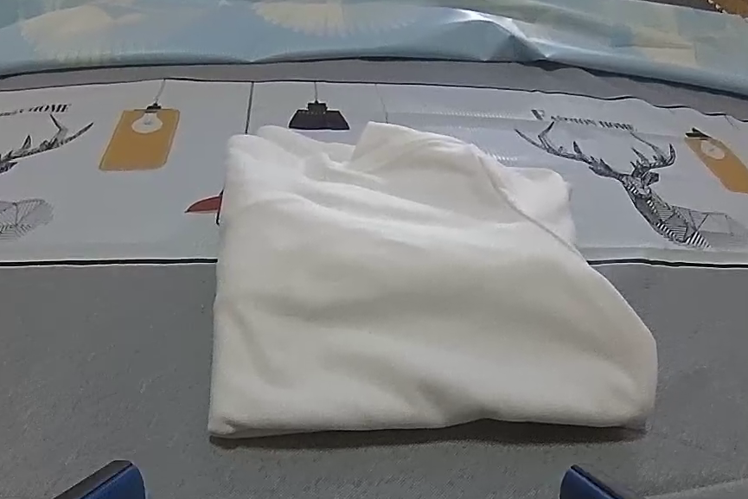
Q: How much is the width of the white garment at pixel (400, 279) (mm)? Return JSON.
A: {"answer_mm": 226}
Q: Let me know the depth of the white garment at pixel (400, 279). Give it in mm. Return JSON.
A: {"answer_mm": 365}
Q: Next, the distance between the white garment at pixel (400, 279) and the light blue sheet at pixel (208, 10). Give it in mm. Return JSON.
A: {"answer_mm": 599}
